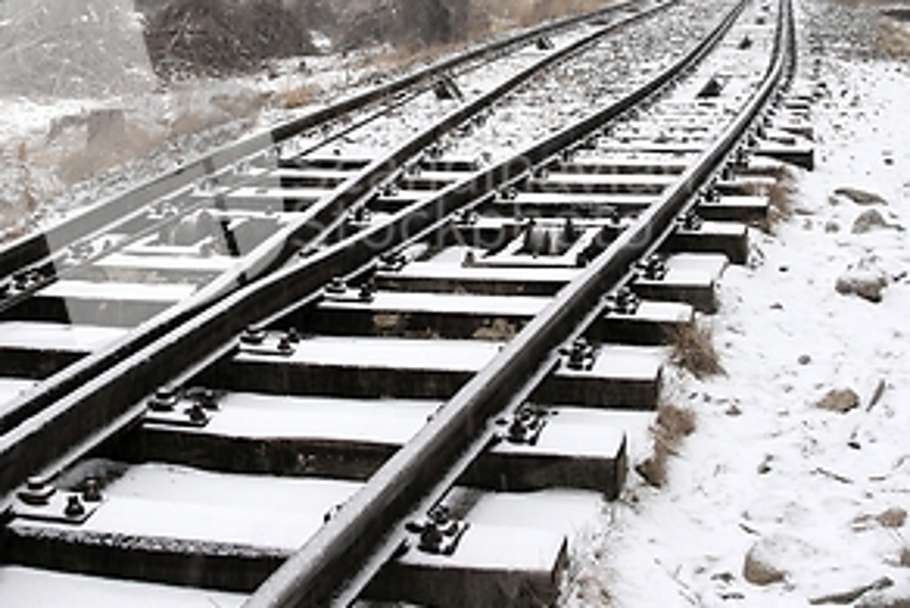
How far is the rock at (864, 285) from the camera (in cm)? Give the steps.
Edges: (838, 277), (885, 289)
True span ≈ 22.6 cm
Apparent span = √((885 - 838)² + (289 - 277)²) = 49 px
Focal length ≈ 1270 px
Depth = focal length · true span / apparent span = 1270 · 22.6 / 49 = 585.8 cm
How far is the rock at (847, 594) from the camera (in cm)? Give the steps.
Edges: (811, 604), (893, 581)
True span ≈ 21.7 cm
Apparent span = √((893 - 811)² + (604 - 581)²) = 85 px
Depth = focal length · true span / apparent span = 1270 · 21.7 / 85 = 324.2 cm
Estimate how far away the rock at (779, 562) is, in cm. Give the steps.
Edges: (745, 554), (807, 554)
True span ≈ 16.7 cm
Apparent span = 807 - 745 = 62 px
Depth = focal length · true span / apparent span = 1270 · 16.7 / 62 = 342.1 cm
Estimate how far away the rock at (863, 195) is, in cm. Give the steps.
Edges: (834, 190), (886, 203)
True span ≈ 33.2 cm
Apparent span = √((886 - 834)² + (203 - 190)²) = 54 px
Depth = focal length · true span / apparent span = 1270 · 33.2 / 54 = 780.8 cm
